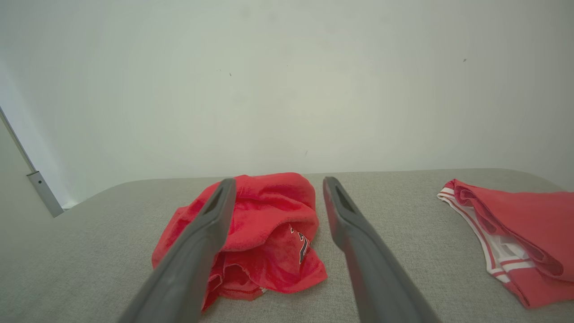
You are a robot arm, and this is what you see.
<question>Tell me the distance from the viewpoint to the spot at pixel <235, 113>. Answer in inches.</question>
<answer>I'd say 25.6 in.</answer>
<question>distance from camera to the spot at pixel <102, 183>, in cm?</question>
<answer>About 93.0 cm from the camera.</answer>
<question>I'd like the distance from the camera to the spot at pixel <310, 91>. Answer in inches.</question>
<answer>It's 22.6 in away.</answer>
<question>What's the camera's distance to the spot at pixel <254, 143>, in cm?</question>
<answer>Depth: 67.4 cm.</answer>
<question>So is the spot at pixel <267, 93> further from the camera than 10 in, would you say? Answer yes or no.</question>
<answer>yes</answer>
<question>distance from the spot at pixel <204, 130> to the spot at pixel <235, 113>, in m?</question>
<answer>Estimated: 0.128 m.</answer>
